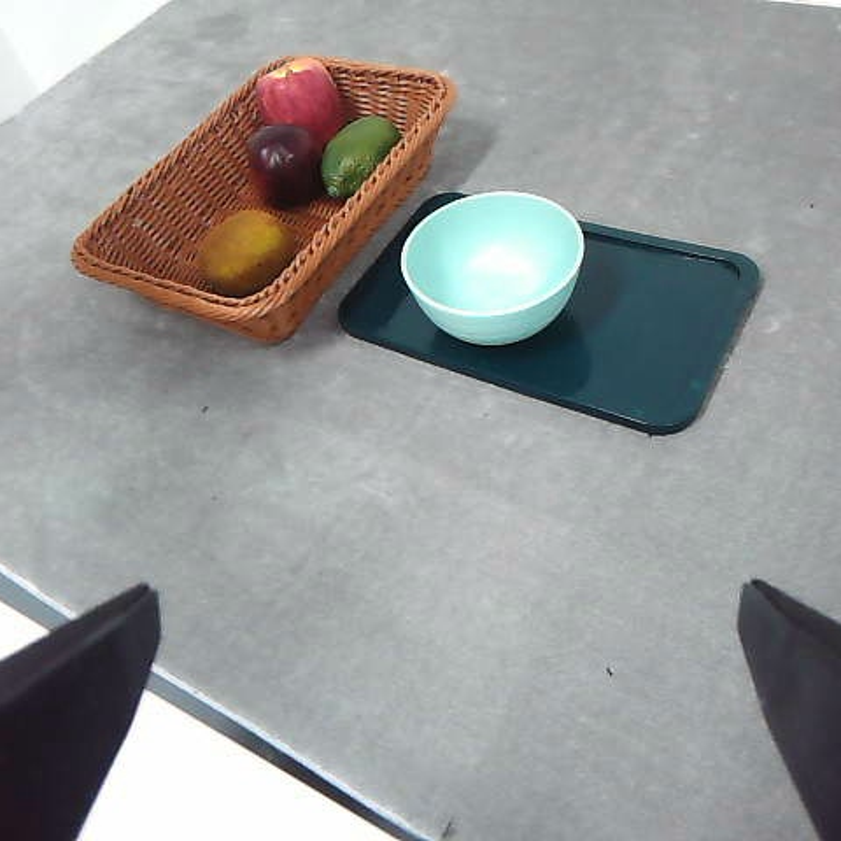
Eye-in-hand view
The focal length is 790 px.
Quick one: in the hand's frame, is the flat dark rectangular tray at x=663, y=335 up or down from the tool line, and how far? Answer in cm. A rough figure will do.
Down: 7 cm

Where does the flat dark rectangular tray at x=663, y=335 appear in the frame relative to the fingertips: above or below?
Above

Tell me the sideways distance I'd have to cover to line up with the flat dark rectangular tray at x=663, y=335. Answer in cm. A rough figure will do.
Right: 14 cm

